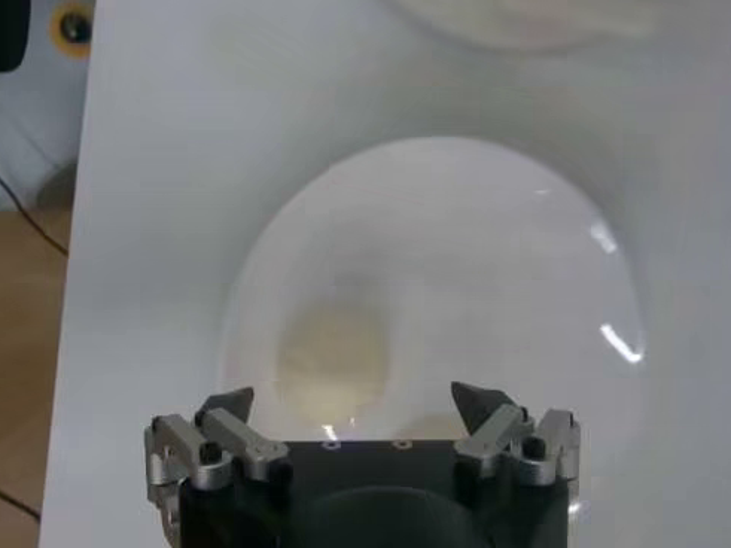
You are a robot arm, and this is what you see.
Pixel (538, 188) — depth?
Roughly 0.359 m.

Determine the distance from pixel (404, 201) to pixel (538, 188).
Roughly 0.097 m.

Depth of pixel (380, 276) from the viewer?
Roughly 0.354 m.

Work out how far pixel (627, 166) is from pixel (361, 273).
Roughly 0.230 m.

Compute the depth of pixel (404, 201) in camera coordinates.
Roughly 0.348 m.

Estimate the camera's range to pixel (361, 273).
Roughly 0.350 m.

What's the distance from my viewpoint to pixel (640, 128)?
Roughly 0.400 m.

How far is pixel (21, 507) from where the picture was taken?
Roughly 0.978 m.

